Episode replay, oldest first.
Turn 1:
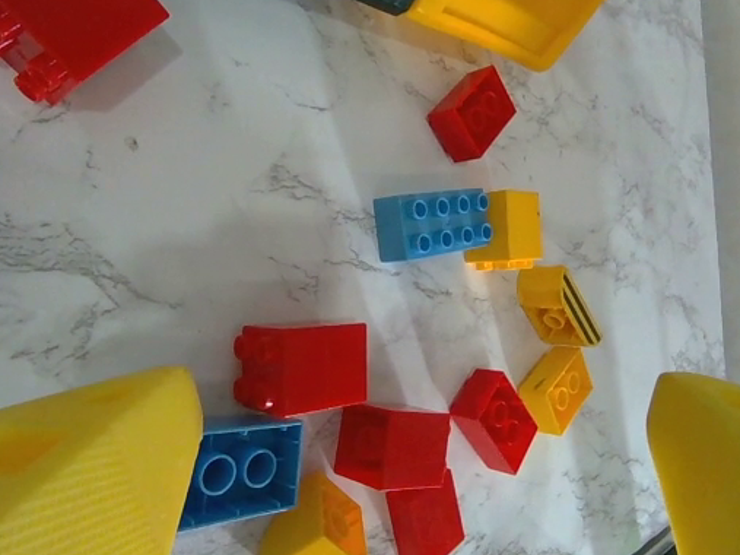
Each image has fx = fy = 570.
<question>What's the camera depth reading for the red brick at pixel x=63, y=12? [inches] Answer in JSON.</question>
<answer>{"value_in": 6.4}</answer>
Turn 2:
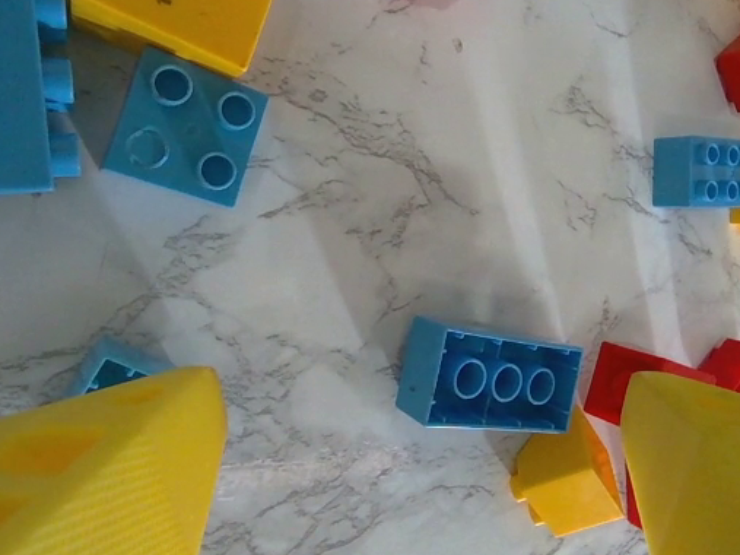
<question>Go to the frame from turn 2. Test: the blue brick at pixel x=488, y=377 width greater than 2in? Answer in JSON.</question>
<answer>{"value": false}</answer>
